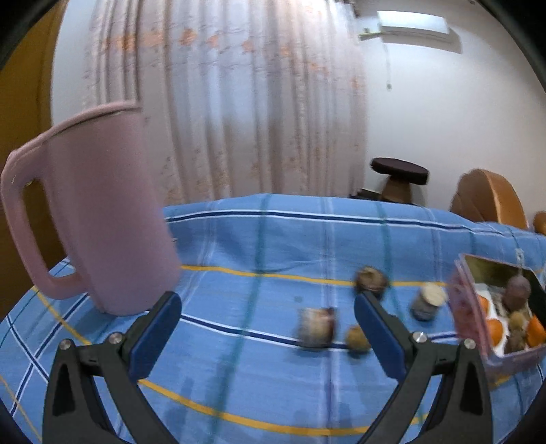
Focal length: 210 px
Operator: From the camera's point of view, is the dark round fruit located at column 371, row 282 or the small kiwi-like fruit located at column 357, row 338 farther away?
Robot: The dark round fruit
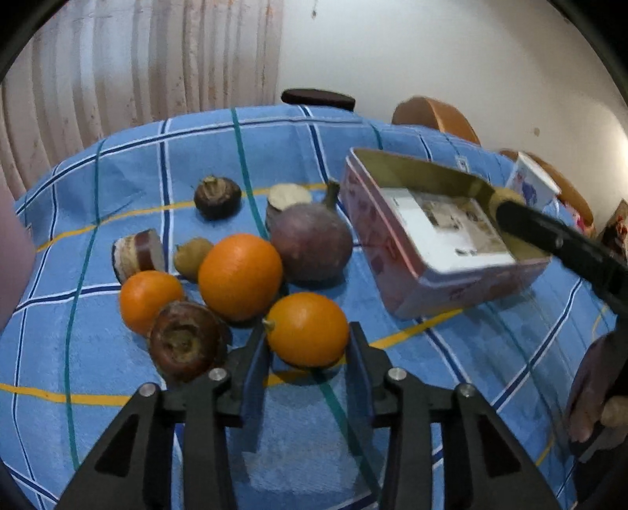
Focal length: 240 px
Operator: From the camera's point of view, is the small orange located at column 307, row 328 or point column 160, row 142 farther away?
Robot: Point column 160, row 142
